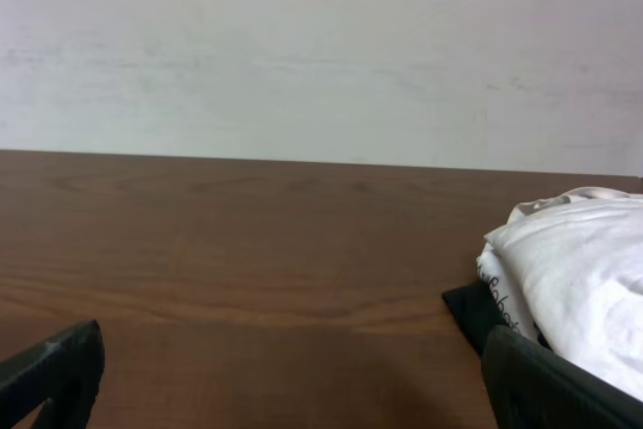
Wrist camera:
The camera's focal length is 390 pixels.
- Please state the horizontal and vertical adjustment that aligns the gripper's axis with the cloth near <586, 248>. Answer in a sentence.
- Shift 18.1 cm to the right and 4.8 cm down.
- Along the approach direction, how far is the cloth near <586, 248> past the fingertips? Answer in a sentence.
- The cloth near <586, 248> is 13.7 cm ahead.
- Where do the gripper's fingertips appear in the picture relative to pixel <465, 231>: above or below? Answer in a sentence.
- In the picture, the gripper's fingertips are below pixel <465, 231>.
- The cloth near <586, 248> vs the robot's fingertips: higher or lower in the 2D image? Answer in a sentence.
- In the 2D image, the cloth near <586, 248> appears higher than the robot's fingertips.
